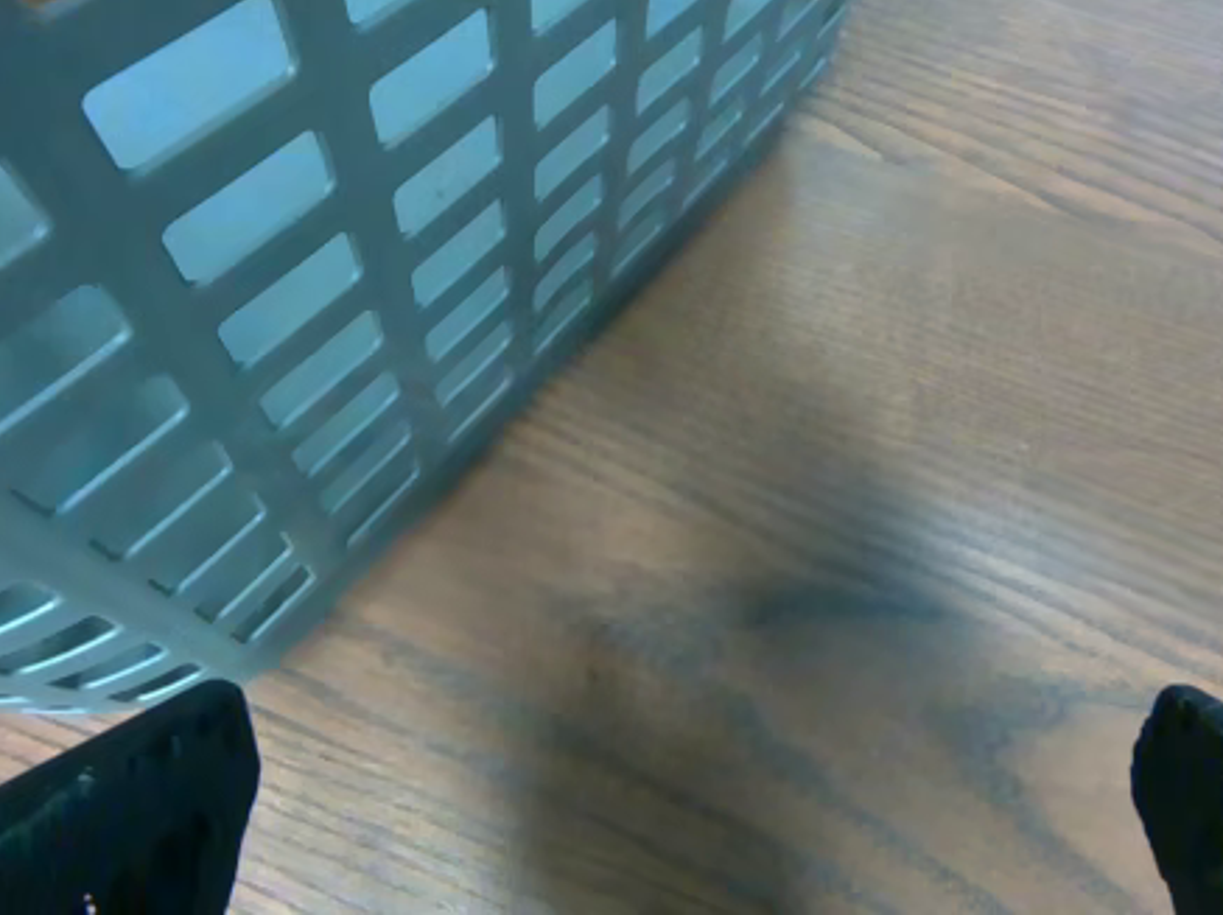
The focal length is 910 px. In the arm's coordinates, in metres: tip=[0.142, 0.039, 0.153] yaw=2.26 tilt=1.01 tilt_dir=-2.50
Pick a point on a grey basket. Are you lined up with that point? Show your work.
Grey basket: pixel (132, 300)
Going straight down, the gripper lands at: (640, 870)
Offset right in the picture ≈ -0.073 m
Offset up in the picture ≈ 0.054 m
Picture right, in the arm's axes = (cos(yaw), sin(yaw)) = (cos(2.26), sin(2.26)) = (-0.636, 0.772)
Picture up, in the arm's axes = (-sin(yaw), cos(yaw)) = (-0.772, -0.636)
Move = offset right * picture right + offset up * picture up = -0.073 * (-0.636, 0.772) + 0.054 * (-0.772, -0.636) = (0.005, -0.091) m
New position = tip + move = (0.142, 0.039) + (0.005, -0.091) = (0.147, -0.052) m
Length of the move = sqrt(0.005^2 + (-0.091)^2) = 0.091 m
Lined up (within 0.02 m)? 0.091 >= 0.02, so no
